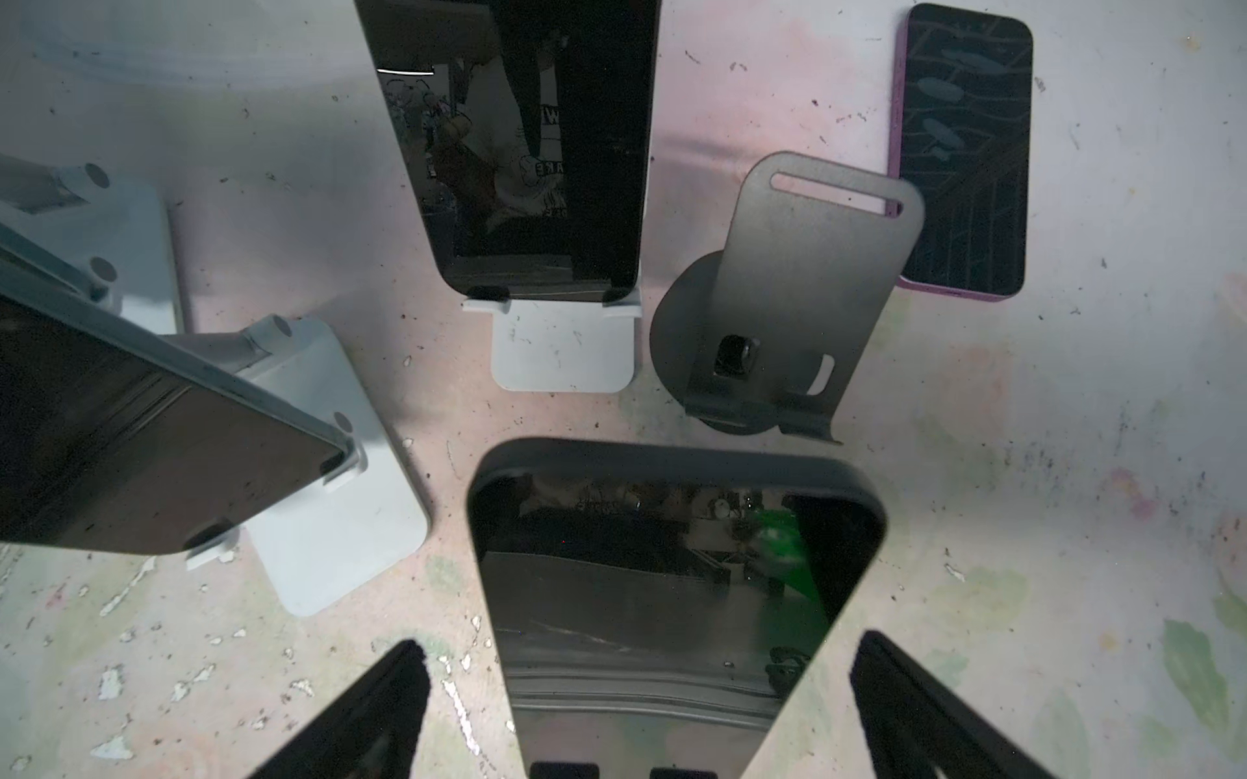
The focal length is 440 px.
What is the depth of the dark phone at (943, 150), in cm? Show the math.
Actual span: about 7.3 cm
Edge pixels: (891, 149), (1028, 154)
Span in the image = sqrt((1028 - 891)^2 + (154 - 149)^2) = 137 px
Distance = focal length * actual span / span in the image = 440 * 7.3 / 137 = 23.4 cm
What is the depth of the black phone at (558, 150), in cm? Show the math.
Actual span: about 7.0 cm
Edge pixels: (402, 150), (647, 150)
Span in the image = 647 - 402 = 245 px
Distance = focal length * actual span / span in the image = 440 * 7.0 / 245 = 12.6 cm
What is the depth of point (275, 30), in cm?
21.8
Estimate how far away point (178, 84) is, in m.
0.212
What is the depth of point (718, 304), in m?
0.155
